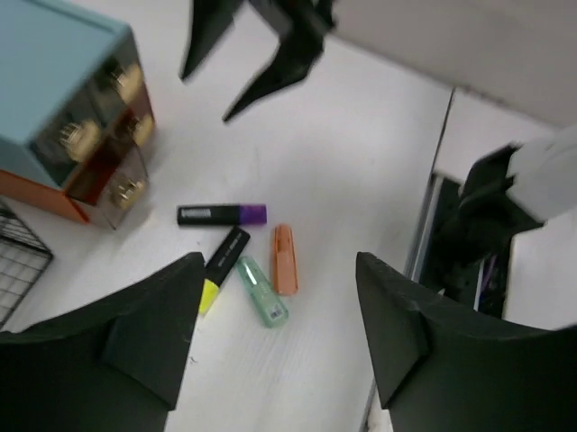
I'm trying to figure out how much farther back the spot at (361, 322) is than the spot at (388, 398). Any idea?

30.1 centimeters

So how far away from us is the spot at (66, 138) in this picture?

31.1 centimeters

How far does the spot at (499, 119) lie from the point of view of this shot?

58.4 centimeters

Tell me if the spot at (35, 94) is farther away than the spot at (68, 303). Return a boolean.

false

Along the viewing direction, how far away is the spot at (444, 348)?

6.3 centimeters

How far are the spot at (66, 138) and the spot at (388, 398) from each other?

33.5 centimeters

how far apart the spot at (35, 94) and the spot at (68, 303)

20.4 centimeters

